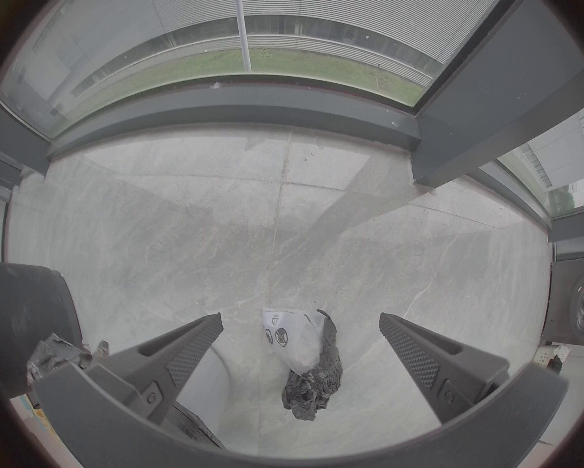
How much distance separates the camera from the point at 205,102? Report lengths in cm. 23.5
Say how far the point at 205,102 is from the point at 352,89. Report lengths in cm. 27.2
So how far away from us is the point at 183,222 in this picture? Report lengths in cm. 24.9
